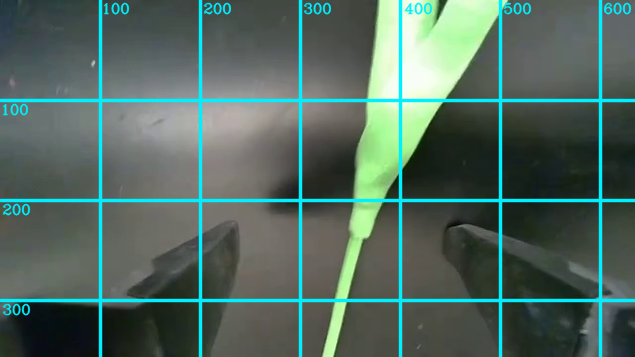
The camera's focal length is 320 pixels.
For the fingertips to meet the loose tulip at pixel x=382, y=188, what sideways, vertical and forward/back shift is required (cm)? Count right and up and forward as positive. 0.9, 1.6, 0.0
